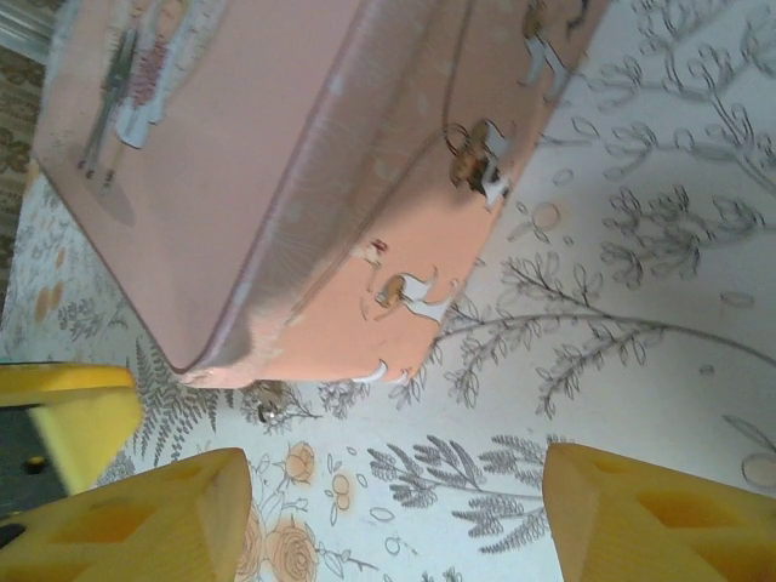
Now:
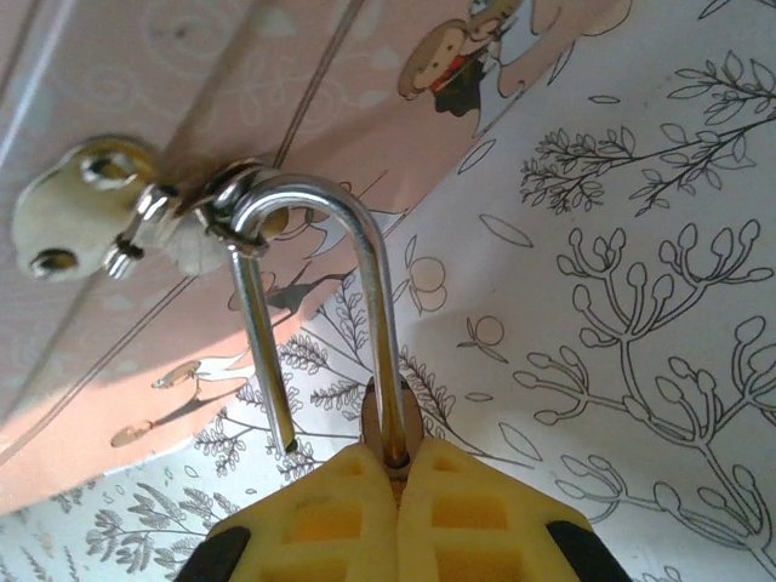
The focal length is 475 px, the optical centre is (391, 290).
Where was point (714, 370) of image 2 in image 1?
[730, 47]
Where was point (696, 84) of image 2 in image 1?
out of view
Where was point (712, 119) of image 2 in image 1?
out of view
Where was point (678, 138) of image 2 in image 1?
out of view
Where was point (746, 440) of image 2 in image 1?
[745, 87]
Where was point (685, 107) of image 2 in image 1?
out of view
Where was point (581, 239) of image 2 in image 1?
out of view
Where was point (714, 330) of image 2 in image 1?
[734, 22]
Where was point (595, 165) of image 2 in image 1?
out of view
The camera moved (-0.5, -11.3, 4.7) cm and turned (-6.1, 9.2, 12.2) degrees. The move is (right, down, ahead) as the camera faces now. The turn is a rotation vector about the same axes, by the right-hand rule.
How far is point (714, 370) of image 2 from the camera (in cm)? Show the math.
Match in image 1: (730, 47)
Lens distortion: small
Without the rotation = (730, 47) rotated by (6.1, -9.2, -12.2) degrees = (584, -54)
Parallax in y = -54 - 370 = -424 px
Pixels from centre = -54 - 290 = -344 px
Depth = (focal length * move down - pixels from centre * move ahead) / parallax = (475 * (-11.3) - (-344) * 4.7) / (-424) = (-5367.5 - (-1616.8)) / (-424) = -3750.7 / (-424) = 8.8 cm
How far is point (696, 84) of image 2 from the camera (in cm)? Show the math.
Match in image 1: out of view, so can't triangulate
Depth ~ 8.7 cm
